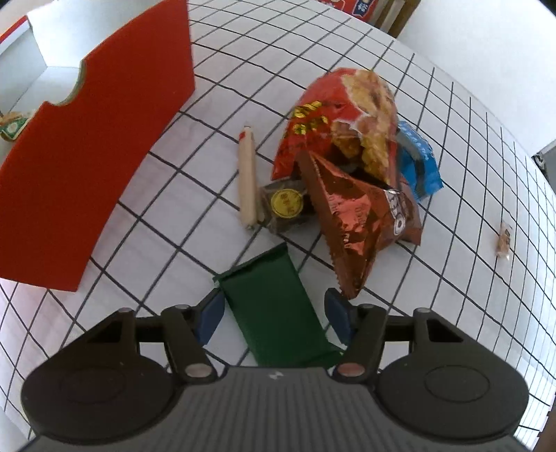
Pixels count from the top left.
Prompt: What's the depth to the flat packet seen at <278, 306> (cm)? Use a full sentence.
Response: From the lens, the flat packet seen at <278, 306> is about 15.1 cm away.

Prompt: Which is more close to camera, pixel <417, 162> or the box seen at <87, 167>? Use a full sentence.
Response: Of pixel <417, 162> and the box seen at <87, 167>, the camera is closer to the box seen at <87, 167>.

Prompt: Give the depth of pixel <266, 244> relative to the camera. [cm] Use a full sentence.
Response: As far as I can tell, pixel <266, 244> is 17.7 cm from the camera.

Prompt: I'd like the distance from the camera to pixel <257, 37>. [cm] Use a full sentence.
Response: Measured from the camera, pixel <257, 37> is 24.4 cm away.

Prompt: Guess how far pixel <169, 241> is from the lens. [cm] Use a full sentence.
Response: Pixel <169, 241> lies at roughly 16.8 cm from the camera.

